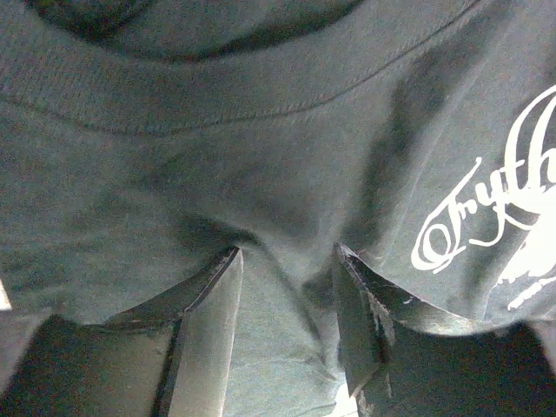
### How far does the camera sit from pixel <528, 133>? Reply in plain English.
Along the camera's viewing axis, pixel <528, 133> is 16.1cm out.

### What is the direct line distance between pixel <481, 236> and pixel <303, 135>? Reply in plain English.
The distance of pixel <481, 236> from pixel <303, 135> is about 15.7cm.

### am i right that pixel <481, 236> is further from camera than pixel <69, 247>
yes

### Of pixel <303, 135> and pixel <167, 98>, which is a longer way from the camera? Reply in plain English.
Measured from the camera, the farther of pixel <303, 135> and pixel <167, 98> is pixel <303, 135>.

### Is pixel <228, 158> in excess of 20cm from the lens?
no

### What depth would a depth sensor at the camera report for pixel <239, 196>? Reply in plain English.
Along the camera's viewing axis, pixel <239, 196> is 12.8cm out.

